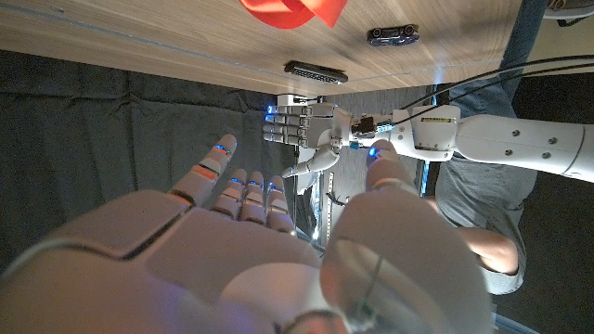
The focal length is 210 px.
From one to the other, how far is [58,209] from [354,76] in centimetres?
89.6

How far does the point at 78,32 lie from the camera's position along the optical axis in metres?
0.321

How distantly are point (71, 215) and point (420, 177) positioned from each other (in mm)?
2214

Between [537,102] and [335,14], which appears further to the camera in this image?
[537,102]

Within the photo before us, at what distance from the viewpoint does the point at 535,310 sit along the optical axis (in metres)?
1.402

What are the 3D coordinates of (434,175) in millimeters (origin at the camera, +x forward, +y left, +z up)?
(1822, -1256, -32)

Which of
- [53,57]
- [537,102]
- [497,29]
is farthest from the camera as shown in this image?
[537,102]

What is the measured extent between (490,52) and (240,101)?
0.781 m

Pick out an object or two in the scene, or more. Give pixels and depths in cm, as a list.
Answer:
- small blue toy car (394, 34): 30.1 cm

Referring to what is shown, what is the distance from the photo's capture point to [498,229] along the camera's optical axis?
0.886 m

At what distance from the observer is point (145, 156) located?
2.268 ft

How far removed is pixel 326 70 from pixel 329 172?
1805mm

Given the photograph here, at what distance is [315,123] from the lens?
1.439 ft

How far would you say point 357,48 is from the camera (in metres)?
0.379

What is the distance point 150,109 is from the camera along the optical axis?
2.194ft

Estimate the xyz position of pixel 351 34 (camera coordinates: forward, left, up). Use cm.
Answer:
(32.5, -9.2, 20.0)

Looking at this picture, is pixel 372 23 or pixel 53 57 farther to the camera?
pixel 53 57

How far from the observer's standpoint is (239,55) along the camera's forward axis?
0.419 m
